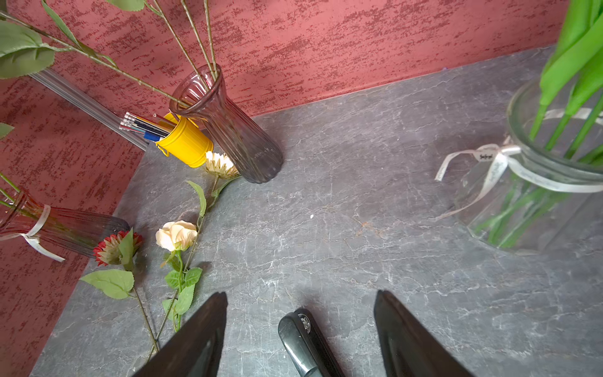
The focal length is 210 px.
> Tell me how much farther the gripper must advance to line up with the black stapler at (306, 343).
The black stapler at (306, 343): 8.6 cm.
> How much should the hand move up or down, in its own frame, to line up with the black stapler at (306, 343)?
Move the gripper 18.6 cm down.
